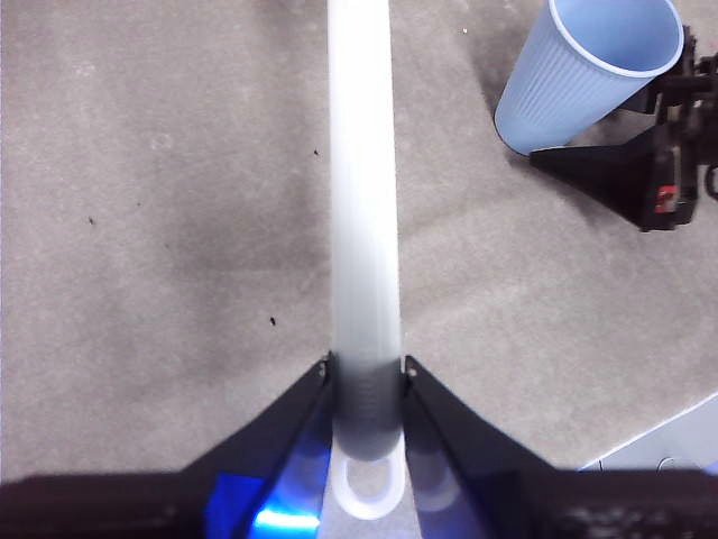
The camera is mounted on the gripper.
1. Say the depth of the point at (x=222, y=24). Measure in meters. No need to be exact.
0.37 m
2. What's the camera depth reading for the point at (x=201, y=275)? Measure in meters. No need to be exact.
0.31 m
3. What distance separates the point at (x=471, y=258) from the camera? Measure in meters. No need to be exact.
0.34 m
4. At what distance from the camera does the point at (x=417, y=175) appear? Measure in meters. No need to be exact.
0.36 m
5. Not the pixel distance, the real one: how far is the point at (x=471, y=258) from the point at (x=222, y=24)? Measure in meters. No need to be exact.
0.25 m
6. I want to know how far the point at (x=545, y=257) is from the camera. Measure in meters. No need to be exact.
0.35 m
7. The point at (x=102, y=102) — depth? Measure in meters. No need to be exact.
0.34 m
